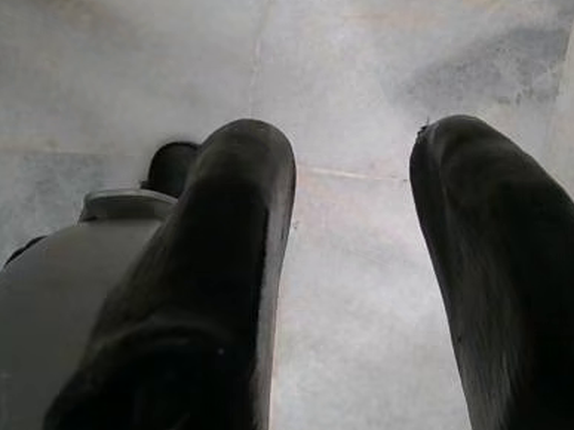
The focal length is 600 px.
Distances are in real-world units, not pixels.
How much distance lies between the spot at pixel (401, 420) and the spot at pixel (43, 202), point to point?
46.1 centimeters

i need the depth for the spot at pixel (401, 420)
68.8 centimeters

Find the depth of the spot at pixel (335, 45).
60.9 centimeters

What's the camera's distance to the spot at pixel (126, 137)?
61.8 centimeters

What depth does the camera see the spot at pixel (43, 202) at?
62.8 centimeters

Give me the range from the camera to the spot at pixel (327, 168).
63.2 centimeters

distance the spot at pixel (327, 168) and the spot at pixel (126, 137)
20.6 centimeters

